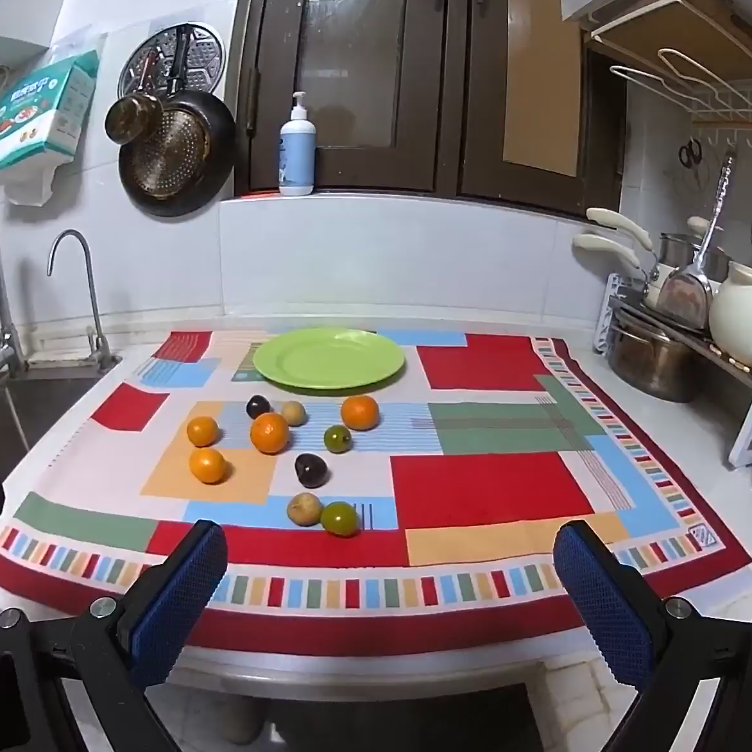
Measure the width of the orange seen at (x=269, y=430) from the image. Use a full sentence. From the image, the width of the orange seen at (x=269, y=430) is estimated at 4.0 centimeters.
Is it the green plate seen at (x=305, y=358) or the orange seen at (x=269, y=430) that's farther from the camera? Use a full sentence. When the green plate seen at (x=305, y=358) and the orange seen at (x=269, y=430) are compared by camera distance, the farther is the green plate.
